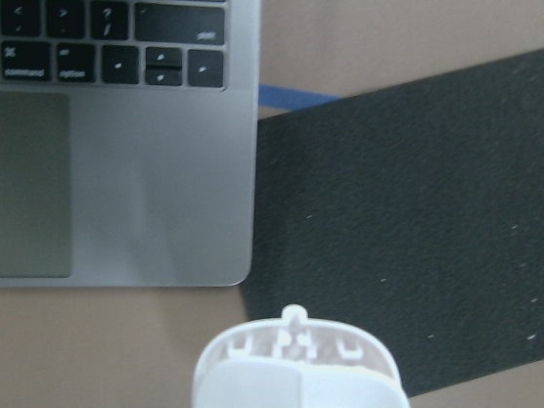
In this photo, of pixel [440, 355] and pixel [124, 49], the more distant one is pixel [440, 355].
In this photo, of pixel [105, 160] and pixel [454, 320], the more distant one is pixel [454, 320].
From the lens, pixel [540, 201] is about 240 millimeters away.
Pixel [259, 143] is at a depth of 221 millimeters.
